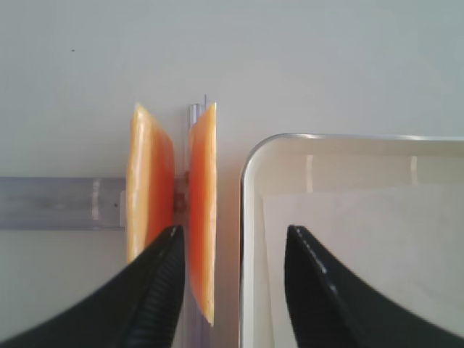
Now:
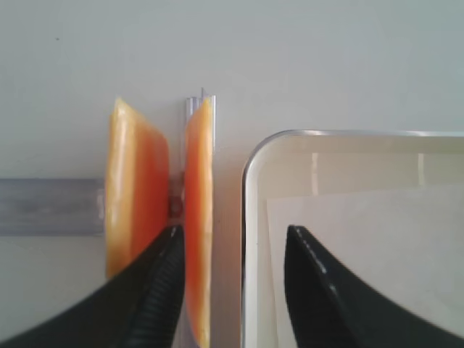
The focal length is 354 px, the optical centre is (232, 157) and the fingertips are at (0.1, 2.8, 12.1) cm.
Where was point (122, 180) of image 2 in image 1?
[140, 174]
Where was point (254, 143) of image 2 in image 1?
[251, 145]
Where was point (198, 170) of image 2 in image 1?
[204, 169]
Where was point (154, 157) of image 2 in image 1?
[164, 157]
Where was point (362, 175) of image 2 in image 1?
[354, 175]
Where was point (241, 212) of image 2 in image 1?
[239, 209]
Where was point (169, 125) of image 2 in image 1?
[173, 129]
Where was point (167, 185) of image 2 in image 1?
[173, 183]
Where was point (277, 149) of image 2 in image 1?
[273, 151]
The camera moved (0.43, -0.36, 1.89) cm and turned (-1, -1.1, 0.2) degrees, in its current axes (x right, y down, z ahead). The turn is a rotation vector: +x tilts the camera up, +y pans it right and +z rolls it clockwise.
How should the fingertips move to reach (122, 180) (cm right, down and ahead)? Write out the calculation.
Match in image 1: (140, 174)
Lens distortion: small
Without the rotation = (140, 174) rotated by (1, 1.1, -0.2) degrees = (147, 168)
Disparity in x = 147 - 122 = 25 px
Pixels from centre = 147 - 232 = -85 px
Depth = (focal length × move right - pixels from centre × move ahead) / disparity = (354 × 0.43 - (-85) × 1.89) / 25 = (152.22 - (-160.65)) / 25 = 312.87 / 25 = 12.5 cm
Right of the camera = (x - centre x) × depth / focal length = (122 - 232) × 12.5 / 354 = -3.9 cm
Down from the camera = (y - centre y) × depth / focal length = (180 - 157) × 12.5 / 354 = 0.8 cm
Offset = (right, down, depth) - fingertips = (-3.9, 0.8, 12.5) - (0.1, 2.8, 12.1) = (-4.0, -2.0, 0.4) cm
Between the fingers? maybe
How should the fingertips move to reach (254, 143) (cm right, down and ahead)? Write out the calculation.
Match in image 1: (251, 145)
Lens distortion: small
Without the rotation = (251, 145) rotated by (1, 1.1, -0.2) degrees = (258, 139)
Disparity in x = 258 - 254 = 4 px, too small to triangulate
Estimated depth ≈ 22.0 cm
Right of the camera = (x - centre x) × depth / focal length = (254 - 232) × 22.0 / 354 = 1.4 cm
Down from the camera = (y - centre y) × depth / focal length = (143 - 157) × 22.0 / 354 = -0.9 cm
Offset = (right, down, depth) - fingertips = (1.4, -0.9, 22.0) - (0.1, 2.8, 12.1) = (1.3, -3.7, 9.9) cm
Between the fingers? no
